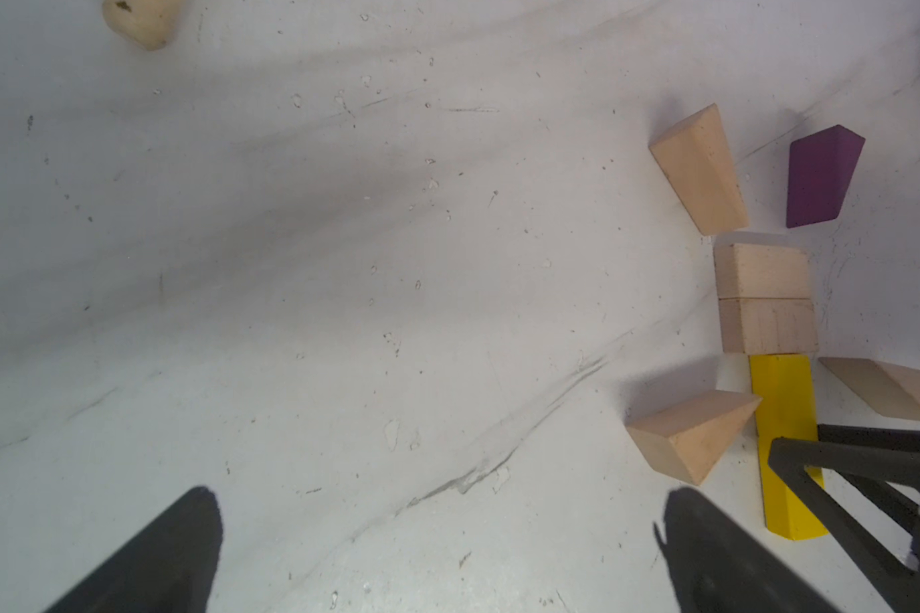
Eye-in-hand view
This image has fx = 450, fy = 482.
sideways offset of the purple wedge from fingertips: Right: 232 millimeters.
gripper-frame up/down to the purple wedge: Up: 6 millimeters.
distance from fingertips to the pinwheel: 243 millimeters.
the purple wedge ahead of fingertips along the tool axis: 207 millimeters.
